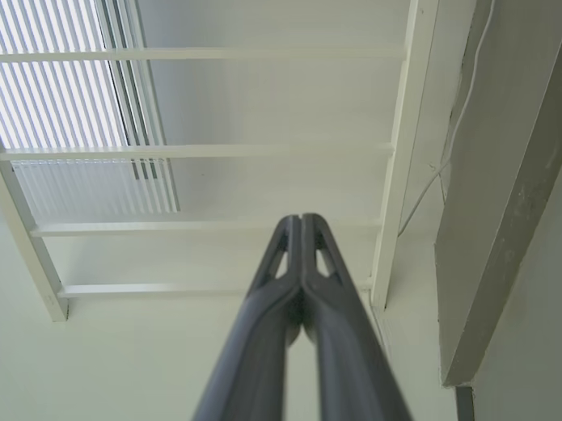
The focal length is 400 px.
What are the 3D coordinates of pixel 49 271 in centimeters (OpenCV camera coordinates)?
(-56.1, 14.7, 96.9)

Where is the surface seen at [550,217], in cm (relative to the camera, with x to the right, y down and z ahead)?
(47.5, 1.3, 67.8)

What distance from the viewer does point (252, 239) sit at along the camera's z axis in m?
1.05

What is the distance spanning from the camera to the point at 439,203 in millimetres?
1032

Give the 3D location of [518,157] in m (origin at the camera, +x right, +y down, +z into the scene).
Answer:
(0.405, -0.089, 0.654)

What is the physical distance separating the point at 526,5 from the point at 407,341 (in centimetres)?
78.9

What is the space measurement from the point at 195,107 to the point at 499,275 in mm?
765

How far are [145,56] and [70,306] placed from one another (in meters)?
0.68

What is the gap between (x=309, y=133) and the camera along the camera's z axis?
0.99 metres

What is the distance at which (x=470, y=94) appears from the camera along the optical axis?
80.1 centimetres

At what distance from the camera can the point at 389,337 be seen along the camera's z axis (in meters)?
1.02

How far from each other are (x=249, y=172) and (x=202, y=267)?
278 millimetres

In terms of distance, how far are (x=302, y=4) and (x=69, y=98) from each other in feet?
1.66

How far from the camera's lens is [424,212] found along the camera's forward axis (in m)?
1.05

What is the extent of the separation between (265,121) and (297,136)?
0.09 meters

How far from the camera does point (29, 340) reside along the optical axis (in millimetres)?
1010

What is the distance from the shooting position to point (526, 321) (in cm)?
75.8

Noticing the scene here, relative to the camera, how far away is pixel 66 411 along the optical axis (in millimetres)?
971
